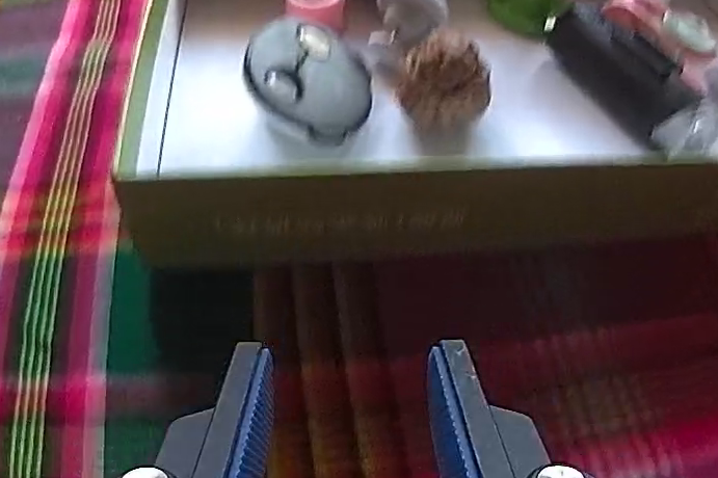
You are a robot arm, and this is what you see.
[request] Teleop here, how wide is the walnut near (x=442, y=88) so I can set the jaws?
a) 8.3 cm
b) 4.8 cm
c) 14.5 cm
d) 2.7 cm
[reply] d)
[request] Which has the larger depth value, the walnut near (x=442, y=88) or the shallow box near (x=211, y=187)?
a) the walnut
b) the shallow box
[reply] a)
